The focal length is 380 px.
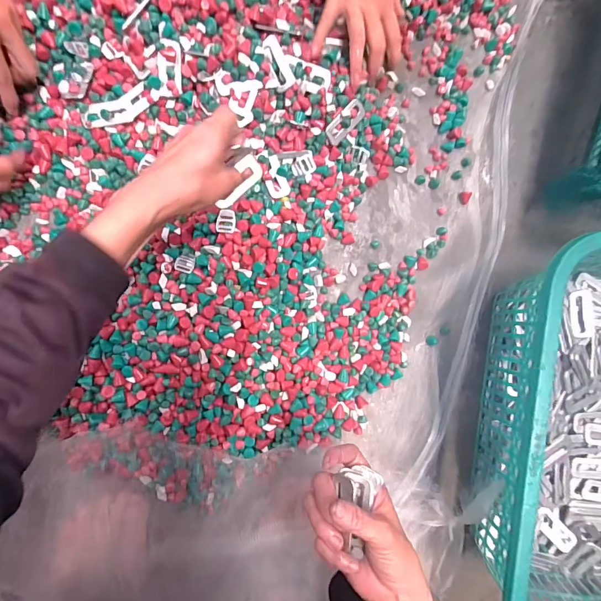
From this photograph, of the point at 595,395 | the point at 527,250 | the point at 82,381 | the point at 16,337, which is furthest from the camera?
the point at 527,250

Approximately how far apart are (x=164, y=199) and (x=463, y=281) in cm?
40.3

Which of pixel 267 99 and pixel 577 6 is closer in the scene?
pixel 267 99

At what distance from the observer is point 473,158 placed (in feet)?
1.739

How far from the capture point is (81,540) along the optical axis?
1.384 ft

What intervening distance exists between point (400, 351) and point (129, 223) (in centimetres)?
37.9

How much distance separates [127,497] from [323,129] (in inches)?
19.90

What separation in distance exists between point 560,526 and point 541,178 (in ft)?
1.545

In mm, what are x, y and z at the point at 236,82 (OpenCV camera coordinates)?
(-75, -256, 448)

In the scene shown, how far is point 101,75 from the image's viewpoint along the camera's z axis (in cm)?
45.0

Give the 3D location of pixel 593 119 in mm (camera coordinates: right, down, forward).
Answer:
(425, -262, 553)

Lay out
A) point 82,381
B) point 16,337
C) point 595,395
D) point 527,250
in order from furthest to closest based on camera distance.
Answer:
1. point 527,250
2. point 595,395
3. point 82,381
4. point 16,337

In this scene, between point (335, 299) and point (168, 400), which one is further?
point (335, 299)

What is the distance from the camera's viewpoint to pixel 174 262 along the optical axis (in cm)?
45.8

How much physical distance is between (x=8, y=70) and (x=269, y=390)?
17.20 inches

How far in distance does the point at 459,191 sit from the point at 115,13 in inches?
18.83

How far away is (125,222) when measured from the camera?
273mm

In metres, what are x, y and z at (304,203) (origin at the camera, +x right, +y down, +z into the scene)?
(0.005, -0.123, 0.484)

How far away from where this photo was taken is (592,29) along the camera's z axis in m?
0.558

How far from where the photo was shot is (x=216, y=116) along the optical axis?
325 mm

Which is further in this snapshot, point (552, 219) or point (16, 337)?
point (552, 219)

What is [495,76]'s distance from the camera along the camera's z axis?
0.530m

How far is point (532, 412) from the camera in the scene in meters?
0.390
